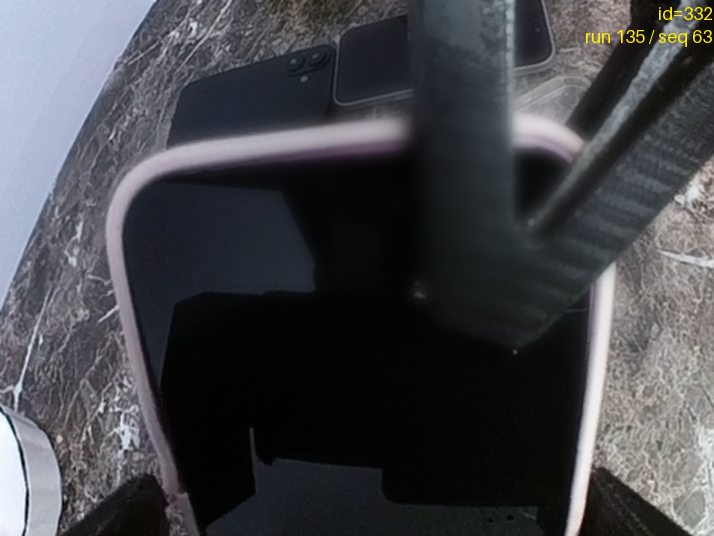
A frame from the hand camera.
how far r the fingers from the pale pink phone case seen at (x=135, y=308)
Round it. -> My estimate: 6 centimetres.
